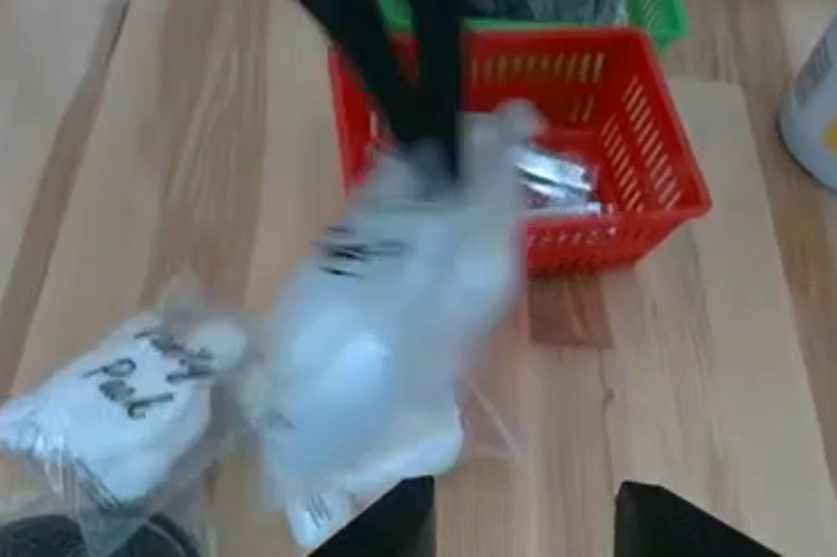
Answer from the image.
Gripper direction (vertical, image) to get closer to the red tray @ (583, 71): up.
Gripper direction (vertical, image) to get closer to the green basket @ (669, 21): up.
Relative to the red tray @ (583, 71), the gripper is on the left.
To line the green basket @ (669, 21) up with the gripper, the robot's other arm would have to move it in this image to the left.
